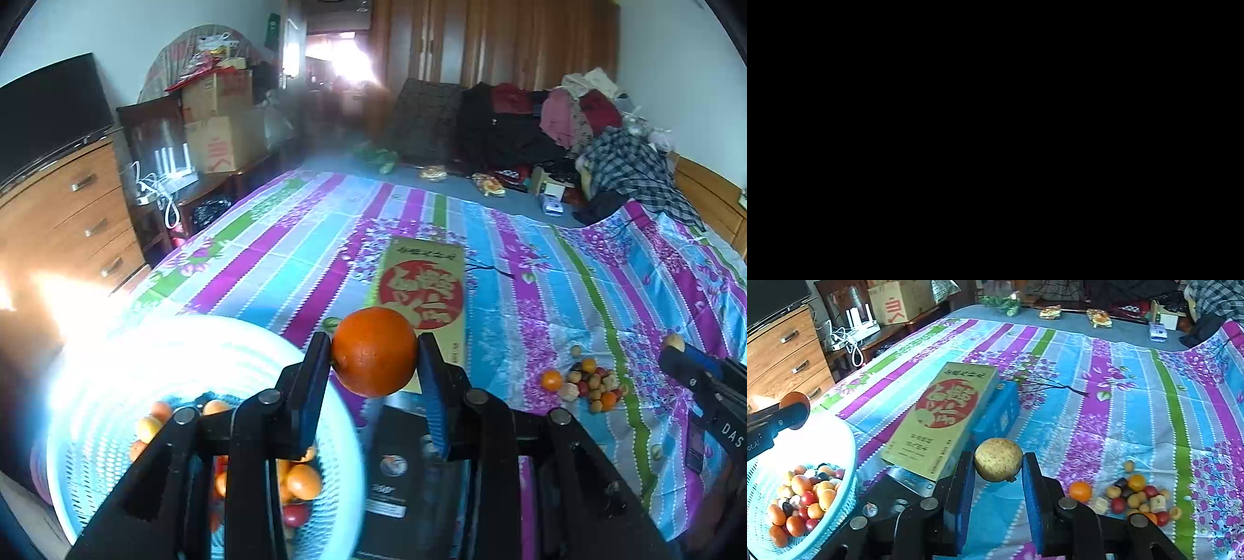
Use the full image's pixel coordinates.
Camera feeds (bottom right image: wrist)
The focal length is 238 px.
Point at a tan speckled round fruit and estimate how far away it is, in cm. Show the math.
Pixel: (998, 459)
Edge pixels: (998, 438), (998, 482)
Apparent span = 482 - 438 = 44 px
Physical span ≈ 2.2 cm
Distance from the camera = focal length · physical span / apparent span = 238 · 2.2 / 44 = 11.9 cm
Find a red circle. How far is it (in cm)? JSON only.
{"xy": [945, 420], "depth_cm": 37.9}
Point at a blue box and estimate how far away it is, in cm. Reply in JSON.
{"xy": [999, 412], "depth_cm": 44.8}
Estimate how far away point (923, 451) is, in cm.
34.3
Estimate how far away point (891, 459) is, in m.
0.339
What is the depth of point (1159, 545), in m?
0.050
